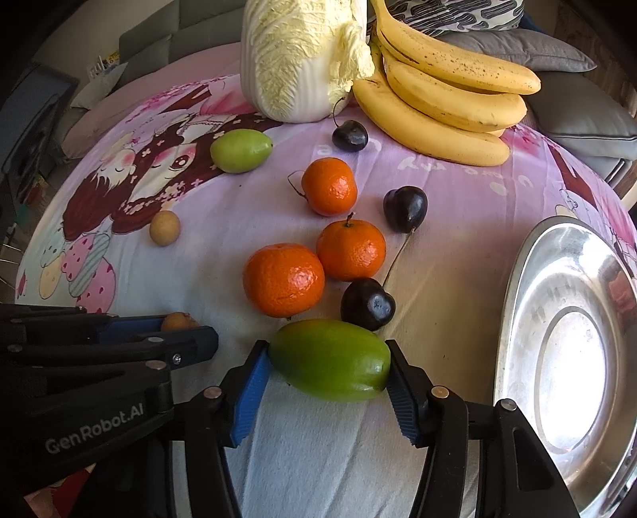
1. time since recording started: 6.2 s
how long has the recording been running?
6.2 seconds
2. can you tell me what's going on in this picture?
a black gripper is reaching toward a green fruit on a cloth with a cartoon print, with other fruit, a pale cabbage and a shiny metal dish around it.
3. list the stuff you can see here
bananas, a pale cabbage, small orange citrus fruits, dark cherries, green fruits, small round brown items, a metal dish, cushions, a printed cloth and a black gripper.
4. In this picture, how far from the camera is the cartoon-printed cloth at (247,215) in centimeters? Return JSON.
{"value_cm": 15.6}
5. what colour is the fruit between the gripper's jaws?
it's green.
